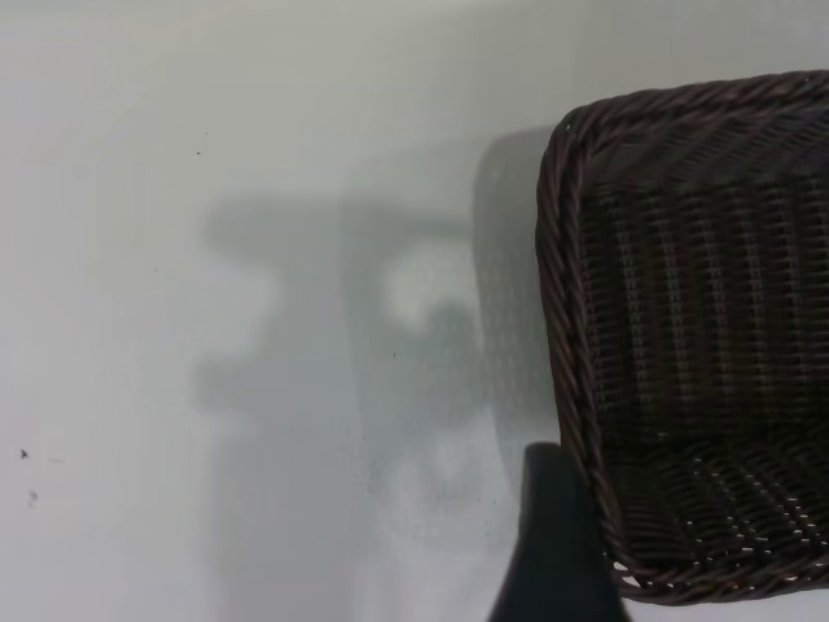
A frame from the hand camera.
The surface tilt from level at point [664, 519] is 74 deg.
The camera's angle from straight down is 5 deg.
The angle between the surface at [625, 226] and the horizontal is 1 deg.
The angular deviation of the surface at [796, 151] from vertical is 10 deg.
